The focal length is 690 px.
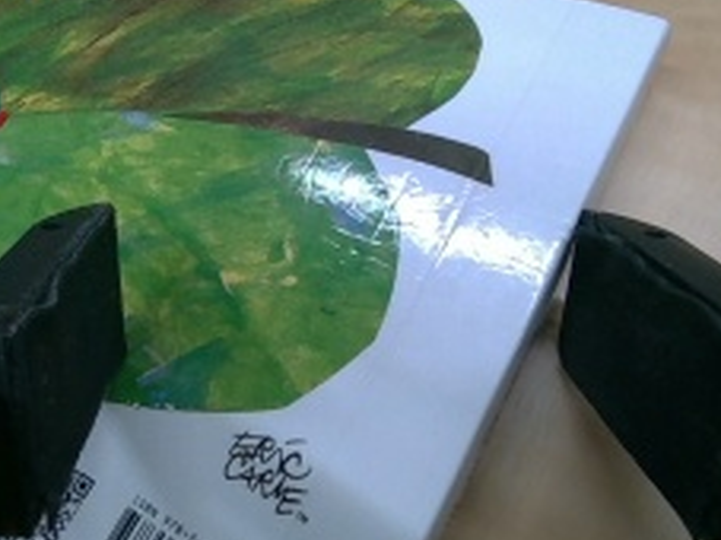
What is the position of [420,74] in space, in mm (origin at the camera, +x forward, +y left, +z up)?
(109, -9, 31)

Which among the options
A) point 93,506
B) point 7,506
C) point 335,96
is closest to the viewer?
point 7,506

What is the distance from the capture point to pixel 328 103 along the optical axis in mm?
109

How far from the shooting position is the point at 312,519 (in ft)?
0.278

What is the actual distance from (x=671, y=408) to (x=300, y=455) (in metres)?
0.042

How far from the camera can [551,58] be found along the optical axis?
0.107 metres

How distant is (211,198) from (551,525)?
68 millimetres

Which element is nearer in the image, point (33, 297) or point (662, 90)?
point (33, 297)

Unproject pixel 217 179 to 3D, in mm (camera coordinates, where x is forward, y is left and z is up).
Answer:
(105, 22, 14)

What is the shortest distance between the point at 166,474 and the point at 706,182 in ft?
0.317

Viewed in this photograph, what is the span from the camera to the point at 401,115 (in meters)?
0.106

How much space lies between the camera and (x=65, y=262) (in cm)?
7.6

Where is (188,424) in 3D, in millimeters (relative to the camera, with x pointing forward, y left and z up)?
(90, 23, -20)

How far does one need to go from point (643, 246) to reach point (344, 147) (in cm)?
4.4

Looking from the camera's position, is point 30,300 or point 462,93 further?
point 462,93

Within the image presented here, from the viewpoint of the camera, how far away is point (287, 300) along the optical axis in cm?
9.6

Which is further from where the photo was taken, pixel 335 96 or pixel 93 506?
pixel 335 96

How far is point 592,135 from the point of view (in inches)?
3.99

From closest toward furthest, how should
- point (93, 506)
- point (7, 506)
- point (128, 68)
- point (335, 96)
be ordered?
point (7, 506) → point (93, 506) → point (335, 96) → point (128, 68)

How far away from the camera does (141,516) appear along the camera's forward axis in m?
0.086

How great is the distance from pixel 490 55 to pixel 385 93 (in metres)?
0.017

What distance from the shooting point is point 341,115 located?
0.352ft

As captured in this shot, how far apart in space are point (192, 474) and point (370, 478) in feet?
0.074
